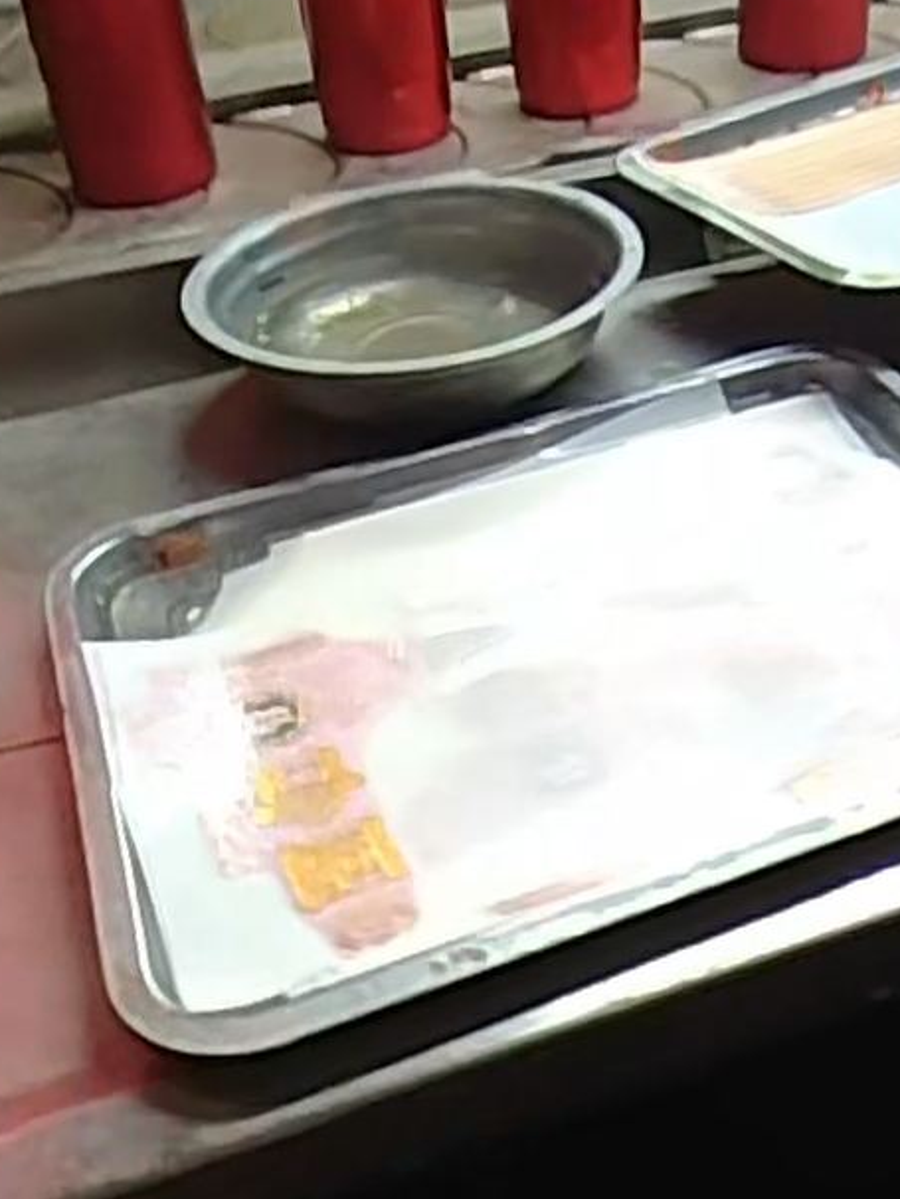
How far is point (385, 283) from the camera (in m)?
0.65
